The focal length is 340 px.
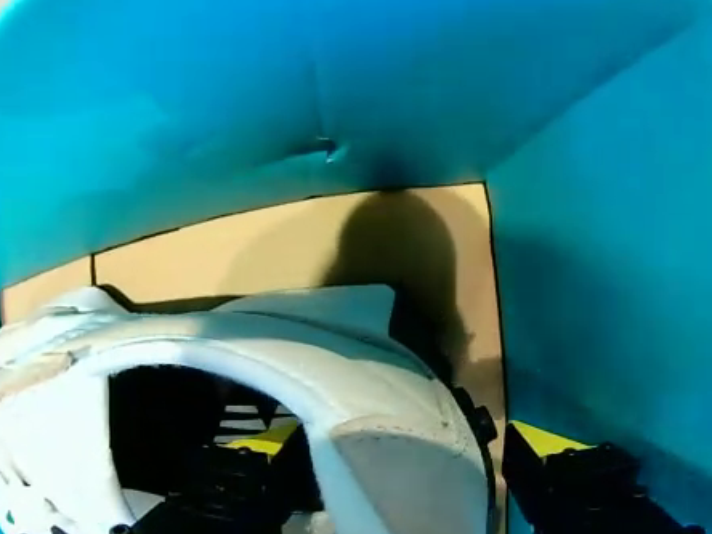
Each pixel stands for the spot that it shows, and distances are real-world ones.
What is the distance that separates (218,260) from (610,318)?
0.495 feet

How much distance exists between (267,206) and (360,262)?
48 mm

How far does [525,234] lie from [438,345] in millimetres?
62

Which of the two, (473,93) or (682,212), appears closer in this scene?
(682,212)

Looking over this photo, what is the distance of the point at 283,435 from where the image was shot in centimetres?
8.8

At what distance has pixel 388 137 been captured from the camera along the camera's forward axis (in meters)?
0.09

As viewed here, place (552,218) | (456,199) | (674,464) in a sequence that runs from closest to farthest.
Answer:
(674,464) → (552,218) → (456,199)

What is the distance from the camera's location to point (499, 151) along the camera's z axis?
0.11 meters

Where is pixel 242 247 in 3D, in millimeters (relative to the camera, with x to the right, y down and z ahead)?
(-51, -9, 147)

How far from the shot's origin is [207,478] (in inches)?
2.56

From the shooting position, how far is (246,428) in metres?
0.11

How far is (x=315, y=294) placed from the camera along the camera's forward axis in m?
0.13

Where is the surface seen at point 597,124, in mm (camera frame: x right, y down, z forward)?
(56, -37, 61)

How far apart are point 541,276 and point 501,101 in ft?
0.20

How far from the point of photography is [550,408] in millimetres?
99

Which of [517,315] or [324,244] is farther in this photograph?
[324,244]

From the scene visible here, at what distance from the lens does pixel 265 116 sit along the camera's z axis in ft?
0.24

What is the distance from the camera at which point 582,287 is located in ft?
0.26

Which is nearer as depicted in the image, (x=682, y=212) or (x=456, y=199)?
(x=682, y=212)

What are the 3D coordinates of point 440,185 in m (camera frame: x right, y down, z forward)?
(0.037, -0.037, 0.146)

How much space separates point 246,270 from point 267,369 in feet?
0.30

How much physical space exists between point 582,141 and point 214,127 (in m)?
0.09

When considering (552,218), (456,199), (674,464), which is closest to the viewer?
(674,464)
